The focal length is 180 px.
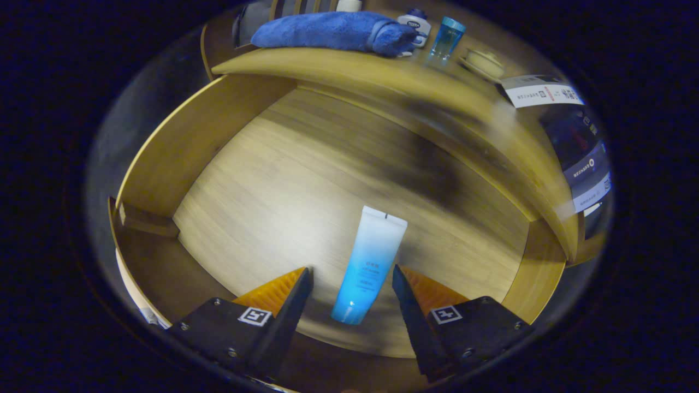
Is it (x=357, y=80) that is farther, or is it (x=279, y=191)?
(x=279, y=191)

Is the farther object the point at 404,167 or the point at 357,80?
the point at 404,167

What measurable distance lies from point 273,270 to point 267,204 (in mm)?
80

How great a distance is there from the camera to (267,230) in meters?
0.169

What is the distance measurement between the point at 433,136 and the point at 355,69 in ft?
0.513

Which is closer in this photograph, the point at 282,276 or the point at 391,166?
the point at 282,276

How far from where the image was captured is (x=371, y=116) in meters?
0.223

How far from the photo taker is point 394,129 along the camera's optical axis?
219 millimetres

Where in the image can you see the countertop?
(349,68)

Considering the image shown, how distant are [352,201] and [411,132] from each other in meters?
0.139

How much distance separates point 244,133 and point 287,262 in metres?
0.204

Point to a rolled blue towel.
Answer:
(332, 31)

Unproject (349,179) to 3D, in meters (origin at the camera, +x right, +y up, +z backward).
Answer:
(-0.006, 0.030, -0.193)

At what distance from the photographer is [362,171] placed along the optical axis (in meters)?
0.197

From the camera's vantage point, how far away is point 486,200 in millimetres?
198

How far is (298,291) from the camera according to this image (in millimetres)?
111

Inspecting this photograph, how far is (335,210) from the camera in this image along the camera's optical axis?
18.1 cm

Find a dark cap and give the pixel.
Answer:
(416, 13)

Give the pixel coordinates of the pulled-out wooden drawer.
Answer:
(179, 147)

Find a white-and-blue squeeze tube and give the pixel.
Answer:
(369,264)

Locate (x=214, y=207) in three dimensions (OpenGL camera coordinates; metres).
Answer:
(-0.171, -0.005, -0.169)

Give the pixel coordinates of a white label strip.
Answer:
[540,94]

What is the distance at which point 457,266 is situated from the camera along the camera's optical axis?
0.565ft
